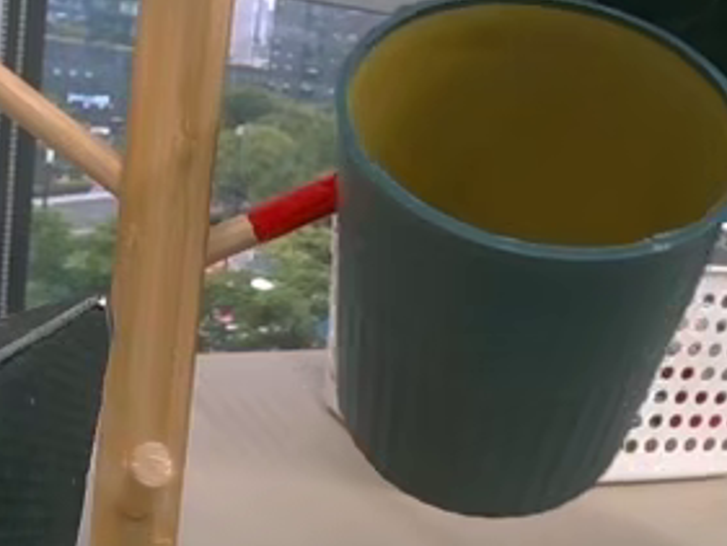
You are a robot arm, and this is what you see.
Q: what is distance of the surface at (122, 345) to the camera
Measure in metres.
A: 0.233 m
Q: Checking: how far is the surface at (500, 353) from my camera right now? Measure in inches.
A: 7.6 in
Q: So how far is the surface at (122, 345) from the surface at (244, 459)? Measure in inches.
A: 13.2 in
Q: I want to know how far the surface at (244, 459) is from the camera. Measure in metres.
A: 0.557 m
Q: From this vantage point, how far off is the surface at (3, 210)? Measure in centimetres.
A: 71.0 cm
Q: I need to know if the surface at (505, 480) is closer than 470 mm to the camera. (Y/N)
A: Y
